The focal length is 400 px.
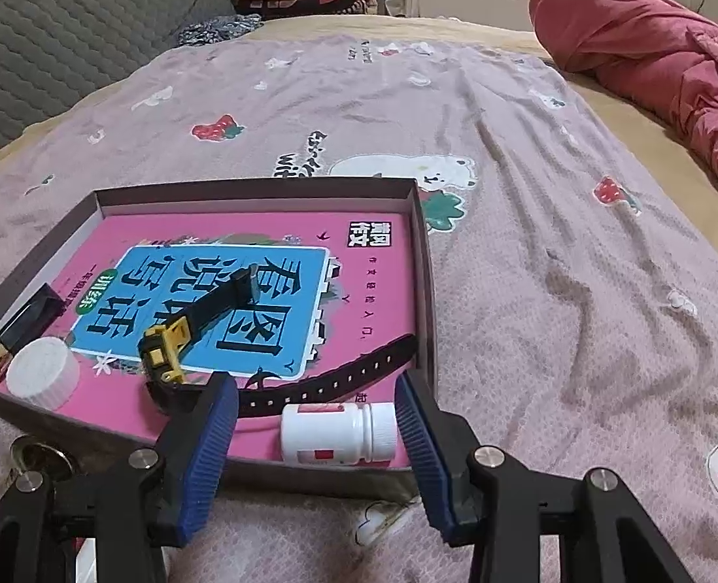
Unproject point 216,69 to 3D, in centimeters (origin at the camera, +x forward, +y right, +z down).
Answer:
(67.8, -27.8, -44.5)

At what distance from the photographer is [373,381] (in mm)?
197

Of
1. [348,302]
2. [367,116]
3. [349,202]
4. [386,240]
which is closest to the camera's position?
[348,302]

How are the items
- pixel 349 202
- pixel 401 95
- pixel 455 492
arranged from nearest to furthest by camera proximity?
pixel 455 492 < pixel 349 202 < pixel 401 95

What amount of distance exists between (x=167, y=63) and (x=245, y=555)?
3.017ft

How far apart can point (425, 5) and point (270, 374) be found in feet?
9.363

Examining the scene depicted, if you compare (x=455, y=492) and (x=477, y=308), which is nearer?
(x=455, y=492)

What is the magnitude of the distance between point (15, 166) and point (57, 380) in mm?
493

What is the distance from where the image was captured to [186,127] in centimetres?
48.6

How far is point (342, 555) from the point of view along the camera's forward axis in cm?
14.1

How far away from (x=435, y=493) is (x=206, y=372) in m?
0.162

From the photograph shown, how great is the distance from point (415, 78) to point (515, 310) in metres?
0.490

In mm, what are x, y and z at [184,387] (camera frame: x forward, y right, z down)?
(157, -74, 42)

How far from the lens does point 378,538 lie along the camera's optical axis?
14.0cm

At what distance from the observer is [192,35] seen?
3.593 feet

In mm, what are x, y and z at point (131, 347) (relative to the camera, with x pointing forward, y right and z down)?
(215, -137, 35)

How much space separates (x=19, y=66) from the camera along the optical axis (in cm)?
53.1

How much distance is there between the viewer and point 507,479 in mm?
72

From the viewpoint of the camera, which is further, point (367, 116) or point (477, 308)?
point (367, 116)

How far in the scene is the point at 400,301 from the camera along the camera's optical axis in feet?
0.798

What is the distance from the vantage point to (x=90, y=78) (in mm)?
758

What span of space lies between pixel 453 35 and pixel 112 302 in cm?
124.5
